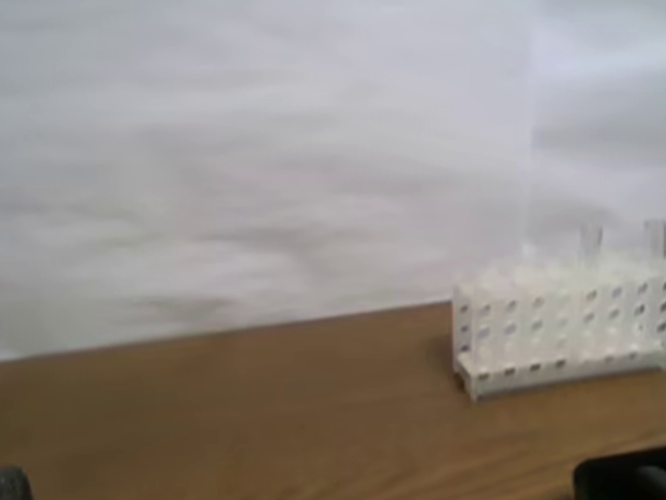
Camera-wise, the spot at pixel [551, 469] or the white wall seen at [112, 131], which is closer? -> spot at pixel [551, 469]
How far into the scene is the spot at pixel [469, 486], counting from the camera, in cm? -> 39.7
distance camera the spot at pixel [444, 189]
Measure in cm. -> 63.1
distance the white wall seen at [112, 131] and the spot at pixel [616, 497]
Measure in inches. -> 19.7
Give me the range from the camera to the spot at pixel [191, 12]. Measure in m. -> 0.544
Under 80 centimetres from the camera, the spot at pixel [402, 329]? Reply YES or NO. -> YES
